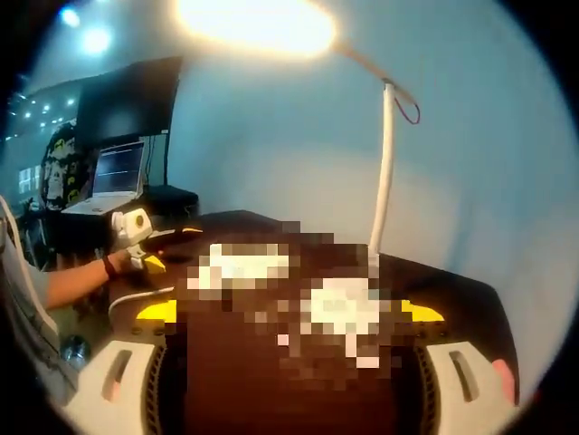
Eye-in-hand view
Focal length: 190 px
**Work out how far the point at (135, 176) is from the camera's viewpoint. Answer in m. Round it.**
0.58 meters

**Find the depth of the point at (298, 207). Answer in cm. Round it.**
76 centimeters

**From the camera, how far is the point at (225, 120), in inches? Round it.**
41 inches

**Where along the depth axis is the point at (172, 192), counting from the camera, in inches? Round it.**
58 inches

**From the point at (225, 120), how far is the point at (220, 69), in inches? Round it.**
22 inches

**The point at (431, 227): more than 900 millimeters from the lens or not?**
no

